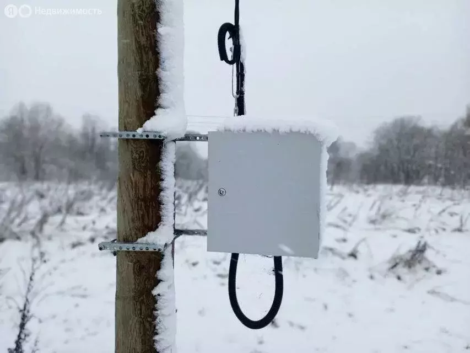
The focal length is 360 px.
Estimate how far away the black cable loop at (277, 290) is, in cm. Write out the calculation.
Edges: (238, 253), (238, 319)
Real size ≈ 23.8 cm
Size in the image = 319 − 253 = 66 px
Depth = focal length × real size ÷ size in the image = 360 × 23.8 ÷ 66 = 129.8 cm
